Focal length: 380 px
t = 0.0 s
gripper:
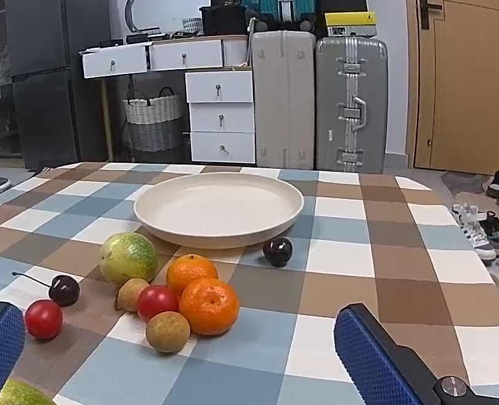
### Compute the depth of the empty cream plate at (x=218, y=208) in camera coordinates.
466 millimeters

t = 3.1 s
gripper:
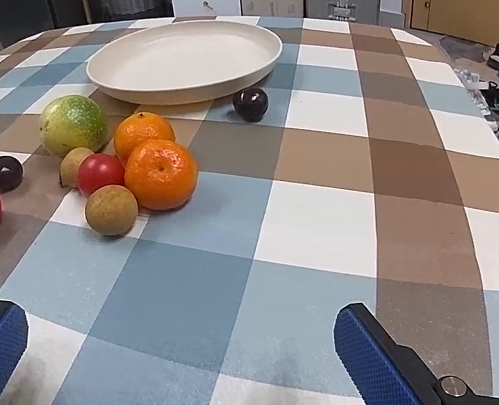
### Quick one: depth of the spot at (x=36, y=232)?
203 millimeters

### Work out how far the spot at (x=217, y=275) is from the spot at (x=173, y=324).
34 millimeters

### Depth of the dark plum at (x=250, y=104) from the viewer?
281 millimeters

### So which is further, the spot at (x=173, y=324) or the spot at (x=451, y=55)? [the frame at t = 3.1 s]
the spot at (x=451, y=55)

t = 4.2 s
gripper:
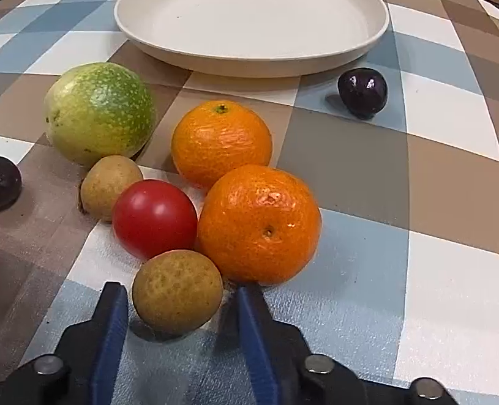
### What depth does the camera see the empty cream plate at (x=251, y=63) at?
185 millimeters

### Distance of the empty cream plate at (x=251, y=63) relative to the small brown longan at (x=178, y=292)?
128 millimeters

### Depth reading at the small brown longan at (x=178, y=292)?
106 millimeters

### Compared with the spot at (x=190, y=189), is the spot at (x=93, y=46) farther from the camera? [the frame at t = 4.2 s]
yes

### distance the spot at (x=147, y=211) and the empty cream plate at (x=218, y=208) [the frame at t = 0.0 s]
88 millimeters

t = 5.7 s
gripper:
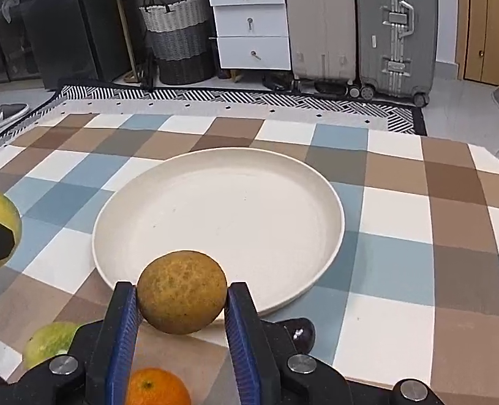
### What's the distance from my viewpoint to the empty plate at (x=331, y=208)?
294 millimeters

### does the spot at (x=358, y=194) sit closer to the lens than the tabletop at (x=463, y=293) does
no

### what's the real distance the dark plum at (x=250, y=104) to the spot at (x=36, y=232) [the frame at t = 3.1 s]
179 millimeters

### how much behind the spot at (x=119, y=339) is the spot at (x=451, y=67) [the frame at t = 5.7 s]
1760 millimeters

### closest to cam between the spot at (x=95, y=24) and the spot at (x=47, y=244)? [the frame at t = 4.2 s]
the spot at (x=47, y=244)

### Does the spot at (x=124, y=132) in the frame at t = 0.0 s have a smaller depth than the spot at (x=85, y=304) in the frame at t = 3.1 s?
no

